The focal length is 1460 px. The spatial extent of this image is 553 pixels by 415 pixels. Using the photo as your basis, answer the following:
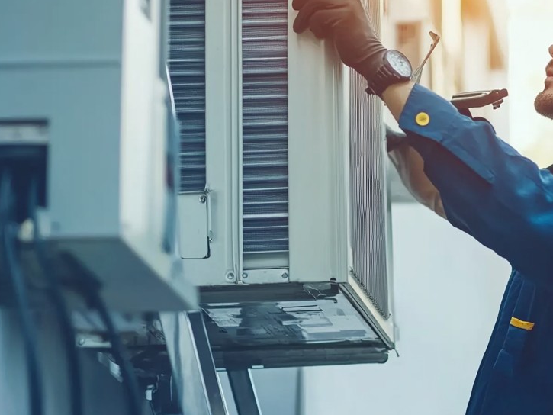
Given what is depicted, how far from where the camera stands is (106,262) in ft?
6.54

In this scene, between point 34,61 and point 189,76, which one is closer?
point 34,61

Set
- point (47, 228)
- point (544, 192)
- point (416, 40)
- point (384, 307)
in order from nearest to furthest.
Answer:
1. point (47, 228)
2. point (544, 192)
3. point (384, 307)
4. point (416, 40)

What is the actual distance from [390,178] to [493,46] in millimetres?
7254

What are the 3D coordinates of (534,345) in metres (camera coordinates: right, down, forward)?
(0.52, 0.28, 2.91)

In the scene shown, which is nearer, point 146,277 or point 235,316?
point 146,277

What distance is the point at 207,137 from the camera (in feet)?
8.91

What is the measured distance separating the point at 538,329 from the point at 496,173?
1.62 feet

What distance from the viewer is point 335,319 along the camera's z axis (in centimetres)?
300

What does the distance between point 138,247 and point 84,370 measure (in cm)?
113

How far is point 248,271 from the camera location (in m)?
2.67

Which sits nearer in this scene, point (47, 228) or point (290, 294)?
point (47, 228)

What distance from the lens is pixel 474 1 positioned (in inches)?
395

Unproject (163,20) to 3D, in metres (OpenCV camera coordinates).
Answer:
(-0.17, -0.28, 2.19)

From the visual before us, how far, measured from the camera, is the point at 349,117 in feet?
9.27

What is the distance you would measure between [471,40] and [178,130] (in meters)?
7.75

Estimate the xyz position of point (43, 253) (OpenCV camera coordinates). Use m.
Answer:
(-0.30, 0.06, 1.91)

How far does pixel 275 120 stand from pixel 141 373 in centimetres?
64

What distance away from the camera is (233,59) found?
274cm

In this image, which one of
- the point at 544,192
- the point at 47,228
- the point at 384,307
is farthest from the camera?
the point at 384,307

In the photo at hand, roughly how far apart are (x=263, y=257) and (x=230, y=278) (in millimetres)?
74

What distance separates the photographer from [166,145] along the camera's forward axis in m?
2.18

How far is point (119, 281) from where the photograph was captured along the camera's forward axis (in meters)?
2.10
